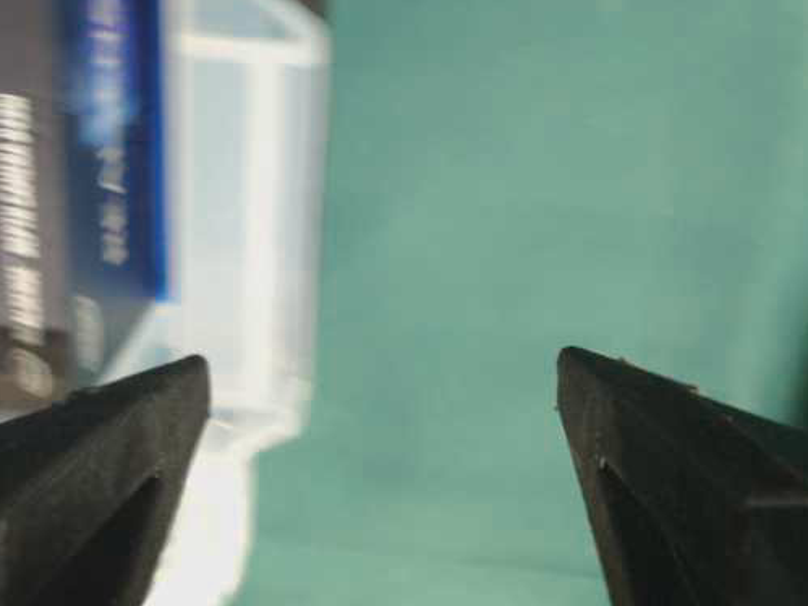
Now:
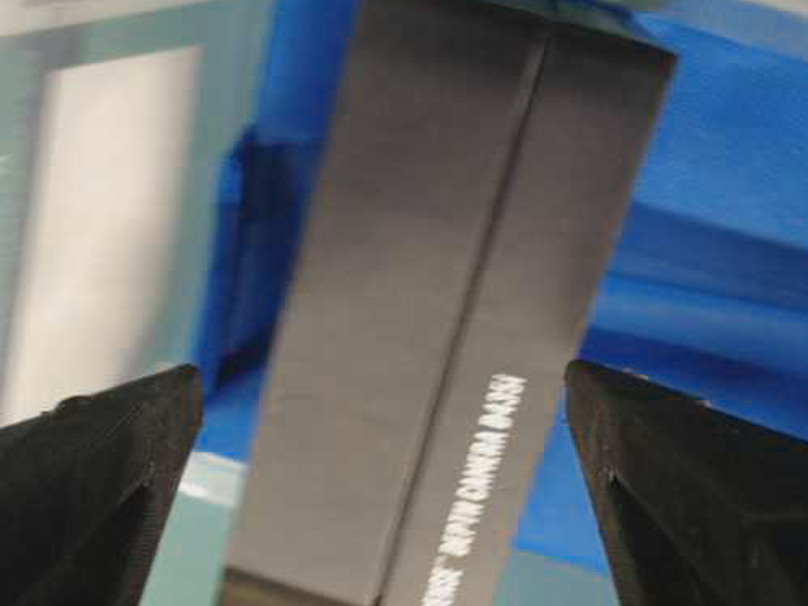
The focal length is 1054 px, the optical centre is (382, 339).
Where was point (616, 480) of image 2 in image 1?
on the gripper
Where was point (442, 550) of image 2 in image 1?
out of view
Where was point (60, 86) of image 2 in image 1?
out of view
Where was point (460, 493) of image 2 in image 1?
out of view
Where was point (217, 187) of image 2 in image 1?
out of view
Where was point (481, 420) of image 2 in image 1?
out of view
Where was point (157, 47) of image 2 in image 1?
out of view
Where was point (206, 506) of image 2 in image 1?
out of view
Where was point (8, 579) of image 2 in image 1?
on the gripper
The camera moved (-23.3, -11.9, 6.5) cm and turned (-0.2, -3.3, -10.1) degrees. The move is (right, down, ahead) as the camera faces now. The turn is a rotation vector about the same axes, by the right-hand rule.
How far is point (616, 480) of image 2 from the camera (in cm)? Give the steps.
Match in image 1: it moves with the camera, so can't triangulate
Depth ≈ 13.2 cm
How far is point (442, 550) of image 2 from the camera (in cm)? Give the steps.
Match in image 1: out of view, so can't triangulate
Depth ≈ 19.7 cm
